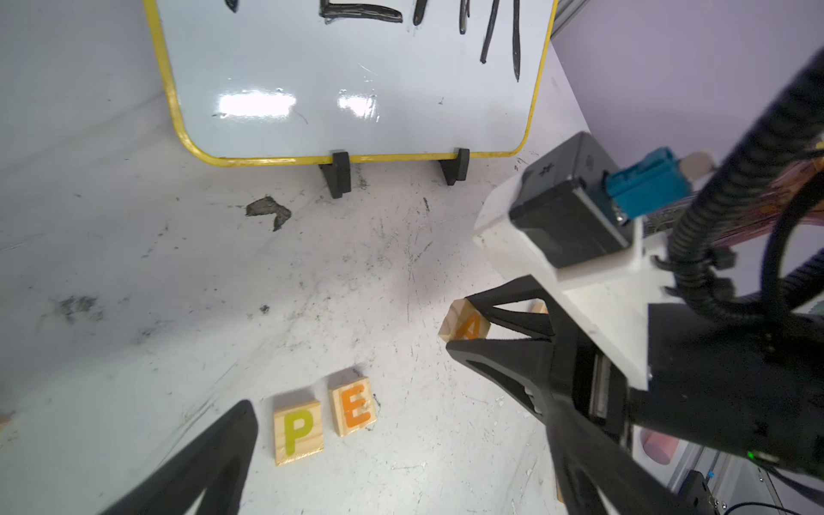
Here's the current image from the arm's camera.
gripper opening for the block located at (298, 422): 3.0 cm
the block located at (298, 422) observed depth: 19.2 cm
